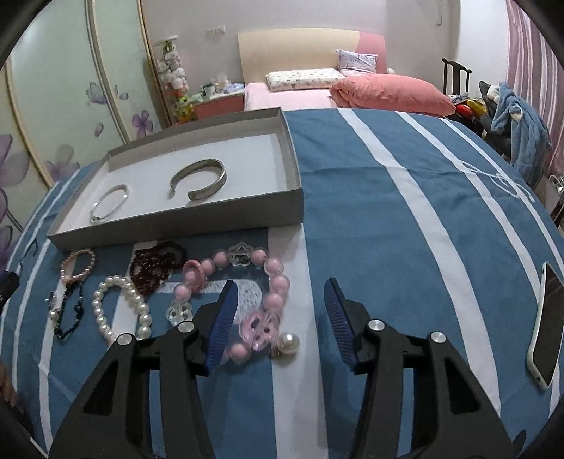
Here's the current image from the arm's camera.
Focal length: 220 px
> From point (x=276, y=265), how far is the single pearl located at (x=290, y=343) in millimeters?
53 mm
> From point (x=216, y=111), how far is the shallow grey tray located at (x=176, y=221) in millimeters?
1908 mm
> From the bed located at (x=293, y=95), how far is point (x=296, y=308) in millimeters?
1614 mm
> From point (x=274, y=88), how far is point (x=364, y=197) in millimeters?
1683 mm
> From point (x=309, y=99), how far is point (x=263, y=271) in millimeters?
1481 mm
